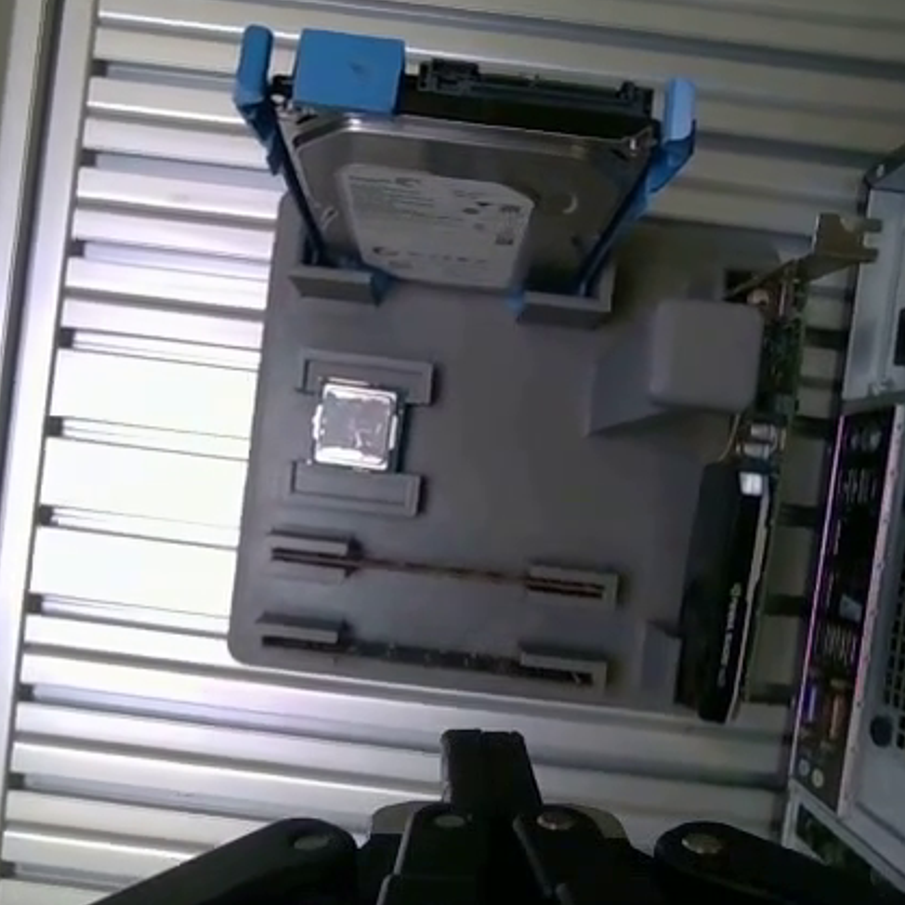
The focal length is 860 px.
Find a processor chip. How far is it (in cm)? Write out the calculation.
Location: (360, 425)
Edge pixels: (312, 419), (397, 432)
Size in the image = √((397 - 312)² + (432 - 419)²) = 86 px
True size ≈ 3.6 cm
Distance = focal length · true size / size in the image = 860 · 3.6 / 86 = 36.0 cm
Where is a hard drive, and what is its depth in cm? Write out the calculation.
Location: (455, 182)
Edge pixels: (264, 144), (650, 198)
Size in the image = √((650 - 264)² + (198 - 144)²) = 390 px
True size ≈ 11.1 cm
Distance = focal length · true size / size in the image = 860 · 11.1 / 390 = 24.5 cm
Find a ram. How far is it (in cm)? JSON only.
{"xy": [434, 570], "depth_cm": 36.5}
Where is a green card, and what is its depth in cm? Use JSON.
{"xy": [730, 594], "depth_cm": 29.5}
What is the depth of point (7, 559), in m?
0.38
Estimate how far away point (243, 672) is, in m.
0.38
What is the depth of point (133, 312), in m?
0.37
